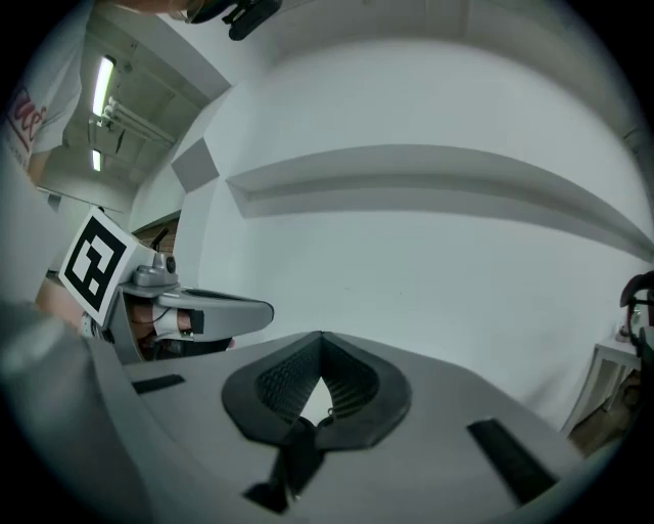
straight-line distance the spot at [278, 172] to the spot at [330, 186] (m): 0.22
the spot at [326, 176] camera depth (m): 0.60
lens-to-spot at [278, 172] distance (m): 0.57
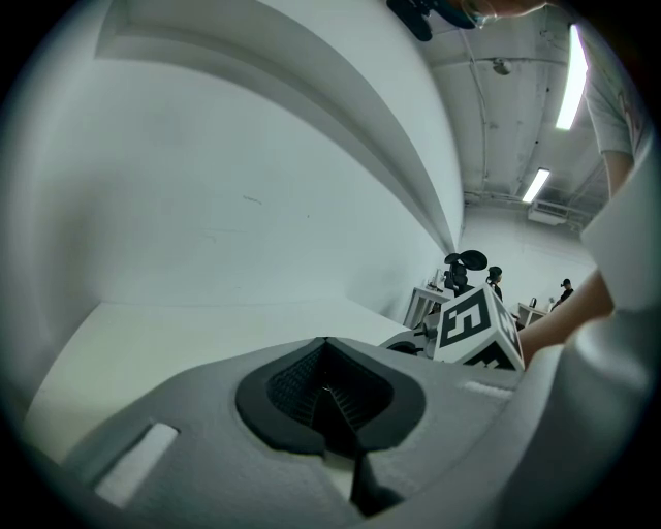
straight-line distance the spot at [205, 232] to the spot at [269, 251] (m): 0.17
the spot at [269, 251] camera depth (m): 0.41
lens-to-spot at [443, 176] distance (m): 0.99
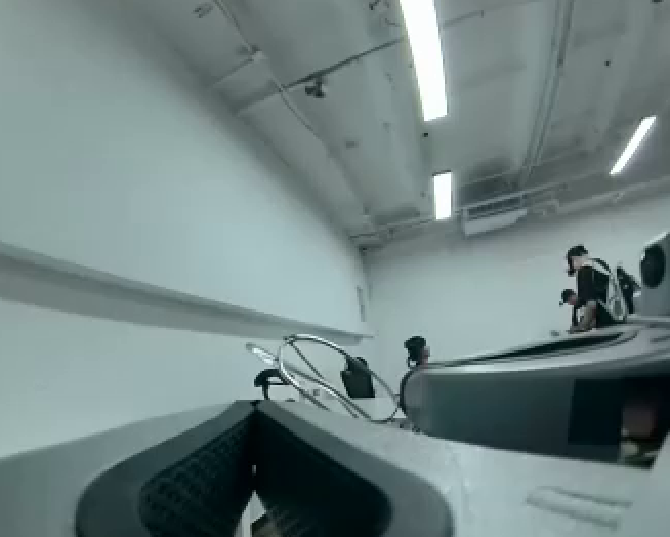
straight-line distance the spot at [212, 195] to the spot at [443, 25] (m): 2.00
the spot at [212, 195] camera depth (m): 1.67
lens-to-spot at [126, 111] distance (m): 1.11
